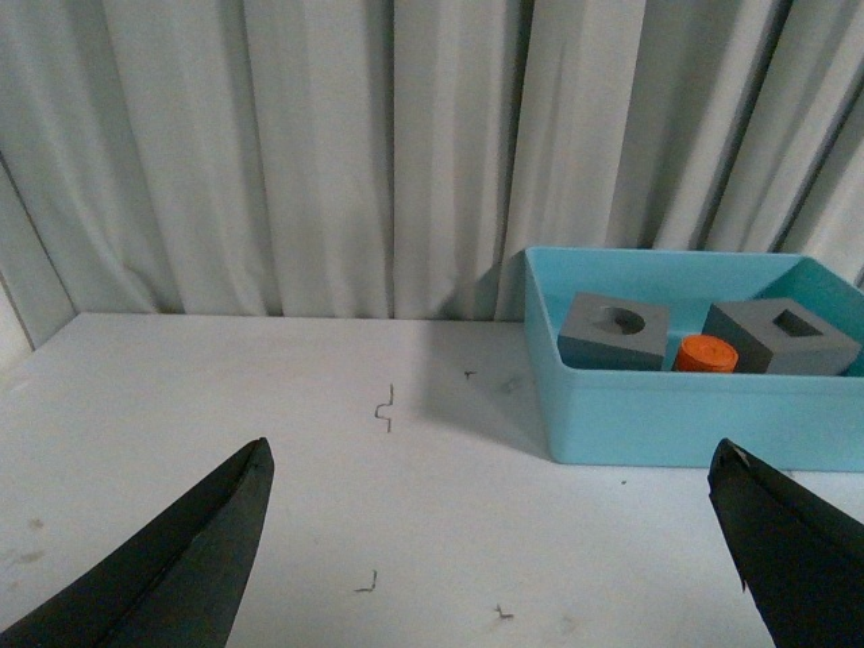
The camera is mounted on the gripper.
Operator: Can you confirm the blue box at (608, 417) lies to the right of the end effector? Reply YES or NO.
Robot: YES
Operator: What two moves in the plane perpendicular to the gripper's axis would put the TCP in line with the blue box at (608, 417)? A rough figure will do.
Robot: It's 5 inches right and 8 inches down in the gripper's frame.
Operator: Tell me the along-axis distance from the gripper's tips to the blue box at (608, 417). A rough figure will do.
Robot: Close to 10 inches.
